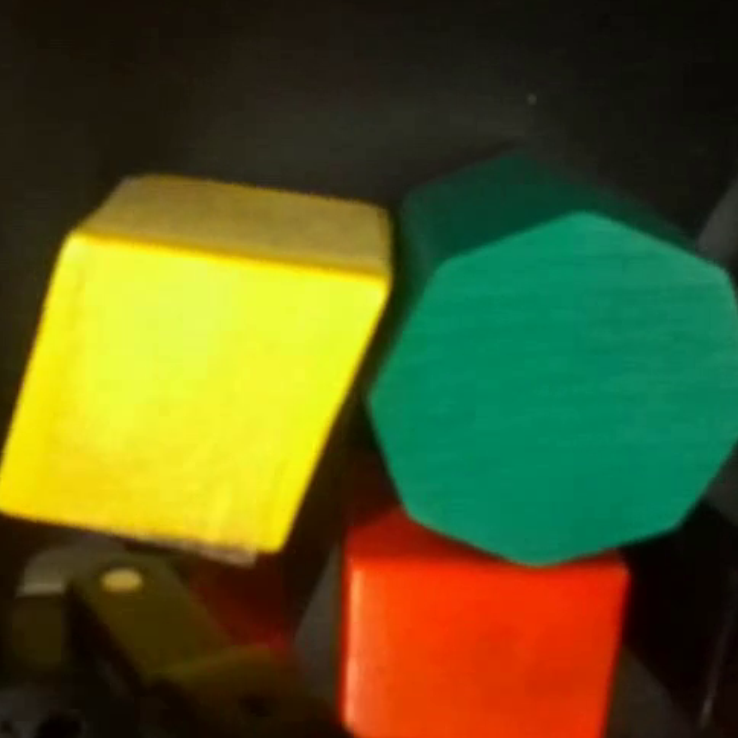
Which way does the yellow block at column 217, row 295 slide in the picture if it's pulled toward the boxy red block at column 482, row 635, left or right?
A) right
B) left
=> A
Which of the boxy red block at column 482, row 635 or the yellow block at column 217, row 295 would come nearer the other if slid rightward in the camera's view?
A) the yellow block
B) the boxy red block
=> A
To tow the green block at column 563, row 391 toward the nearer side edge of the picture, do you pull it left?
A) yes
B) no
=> B
